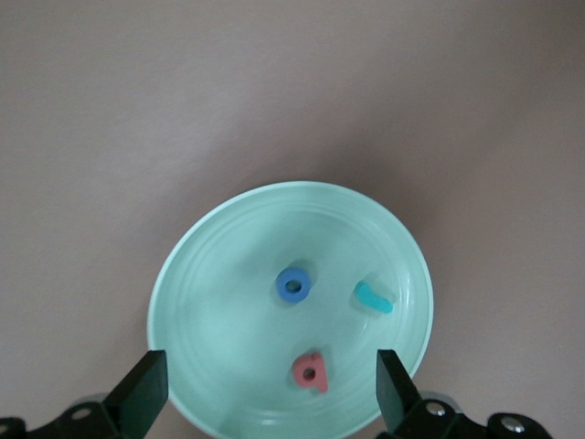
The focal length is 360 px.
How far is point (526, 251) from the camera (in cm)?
29.2
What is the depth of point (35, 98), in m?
0.22
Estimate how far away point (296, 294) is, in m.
0.25
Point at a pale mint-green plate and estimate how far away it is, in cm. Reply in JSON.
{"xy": [232, 338], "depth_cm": 25.9}
